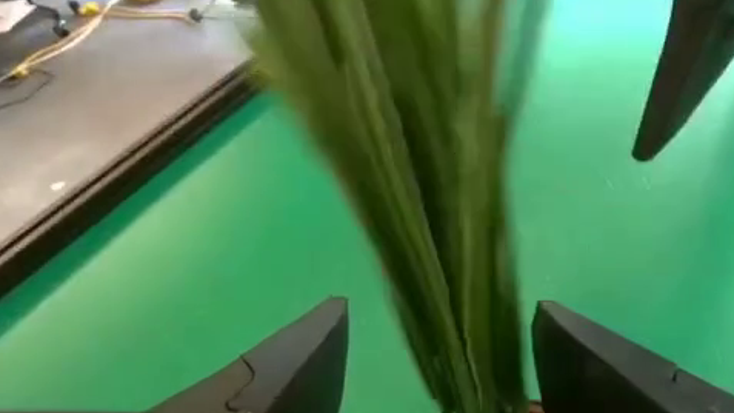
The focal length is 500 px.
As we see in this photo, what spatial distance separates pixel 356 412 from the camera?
0.21 m

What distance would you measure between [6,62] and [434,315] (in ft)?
10.32

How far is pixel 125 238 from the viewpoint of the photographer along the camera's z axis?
315 millimetres

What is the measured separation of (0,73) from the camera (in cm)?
250.2

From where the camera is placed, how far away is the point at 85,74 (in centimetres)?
243.9

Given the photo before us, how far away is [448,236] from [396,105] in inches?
0.93

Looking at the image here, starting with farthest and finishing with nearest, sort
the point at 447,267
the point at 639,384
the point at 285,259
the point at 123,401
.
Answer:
the point at 285,259 → the point at 123,401 → the point at 447,267 → the point at 639,384

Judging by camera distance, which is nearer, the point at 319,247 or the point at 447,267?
the point at 447,267

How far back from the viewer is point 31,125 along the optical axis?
2.18m

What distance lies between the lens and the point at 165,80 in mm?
2283

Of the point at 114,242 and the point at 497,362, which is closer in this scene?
the point at 497,362

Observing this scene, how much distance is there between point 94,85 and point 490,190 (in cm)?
265.2

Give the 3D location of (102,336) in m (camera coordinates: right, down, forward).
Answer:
(-0.139, 0.069, 0.263)

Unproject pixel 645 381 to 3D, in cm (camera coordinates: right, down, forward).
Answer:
(3.8, 2.4, 6.5)

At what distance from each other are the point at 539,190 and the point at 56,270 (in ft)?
0.96

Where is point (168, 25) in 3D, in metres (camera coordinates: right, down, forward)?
(-1.042, -0.947, 2.716)

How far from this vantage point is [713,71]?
0.15m

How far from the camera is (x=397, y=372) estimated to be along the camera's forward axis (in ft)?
0.73

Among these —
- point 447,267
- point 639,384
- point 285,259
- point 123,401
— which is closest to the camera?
point 639,384

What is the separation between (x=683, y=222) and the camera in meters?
0.26

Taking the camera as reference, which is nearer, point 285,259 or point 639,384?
point 639,384

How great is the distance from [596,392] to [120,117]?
7.679 feet

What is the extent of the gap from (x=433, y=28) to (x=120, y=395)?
23.6cm
